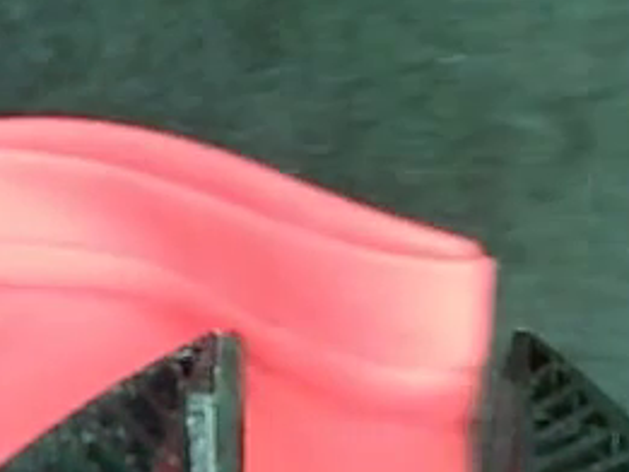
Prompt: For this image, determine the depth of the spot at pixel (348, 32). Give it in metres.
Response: The spot at pixel (348, 32) appears at a camera distance of 0.144 m.

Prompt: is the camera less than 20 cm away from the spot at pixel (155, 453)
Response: Yes.

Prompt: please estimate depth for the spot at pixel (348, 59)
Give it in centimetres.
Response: The spot at pixel (348, 59) is at a depth of 14.5 cm.

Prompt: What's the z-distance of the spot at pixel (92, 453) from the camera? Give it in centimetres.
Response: In this image, the depth of the spot at pixel (92, 453) is roughly 10.9 cm.

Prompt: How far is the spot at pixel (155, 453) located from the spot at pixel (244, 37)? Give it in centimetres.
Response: The direct distance between the spot at pixel (155, 453) and the spot at pixel (244, 37) works out to 5.9 cm.

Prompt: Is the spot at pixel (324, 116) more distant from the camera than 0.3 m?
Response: No.

